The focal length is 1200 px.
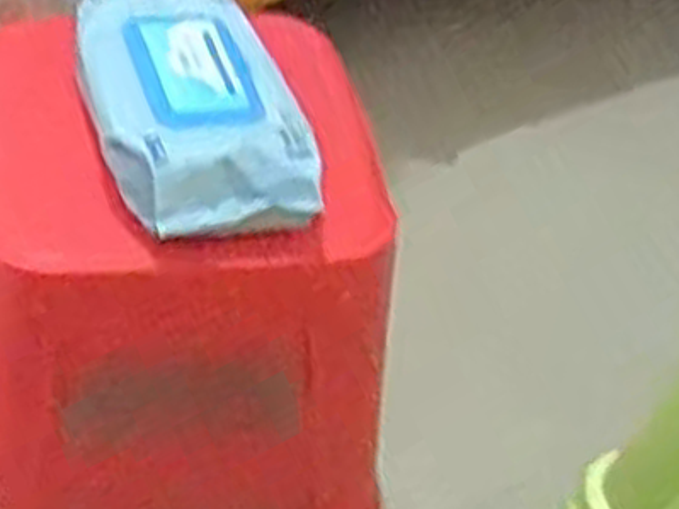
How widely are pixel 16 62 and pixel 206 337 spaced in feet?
0.707

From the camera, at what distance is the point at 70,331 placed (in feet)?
2.184

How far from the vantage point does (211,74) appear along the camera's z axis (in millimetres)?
682

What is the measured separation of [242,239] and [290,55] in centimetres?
16.7

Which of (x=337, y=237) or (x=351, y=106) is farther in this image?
(x=351, y=106)

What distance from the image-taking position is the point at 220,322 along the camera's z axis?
2.254 feet

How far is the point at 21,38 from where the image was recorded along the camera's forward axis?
75.4 cm

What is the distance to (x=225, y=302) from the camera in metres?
0.678

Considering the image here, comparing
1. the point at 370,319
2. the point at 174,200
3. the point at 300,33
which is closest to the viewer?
the point at 174,200

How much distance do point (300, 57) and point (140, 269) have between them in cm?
20.6

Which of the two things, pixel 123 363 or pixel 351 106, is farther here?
pixel 351 106

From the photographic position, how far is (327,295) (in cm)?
69.3

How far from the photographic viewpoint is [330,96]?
0.765 m

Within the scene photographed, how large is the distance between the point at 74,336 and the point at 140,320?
0.127 feet

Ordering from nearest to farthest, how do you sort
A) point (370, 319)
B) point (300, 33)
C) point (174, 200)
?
1. point (174, 200)
2. point (370, 319)
3. point (300, 33)

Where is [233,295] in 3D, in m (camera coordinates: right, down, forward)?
(-0.060, 0.023, 0.677)

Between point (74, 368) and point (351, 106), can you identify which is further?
point (351, 106)

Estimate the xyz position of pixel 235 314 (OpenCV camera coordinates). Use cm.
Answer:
(-6.0, 3.4, 68.6)

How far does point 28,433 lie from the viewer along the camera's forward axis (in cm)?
70.0

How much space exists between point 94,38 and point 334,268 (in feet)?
0.653

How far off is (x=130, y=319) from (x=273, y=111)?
142mm

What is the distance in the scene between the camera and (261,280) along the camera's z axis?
0.675 metres

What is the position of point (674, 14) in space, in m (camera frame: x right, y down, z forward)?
(0.377, -0.273, 1.416)
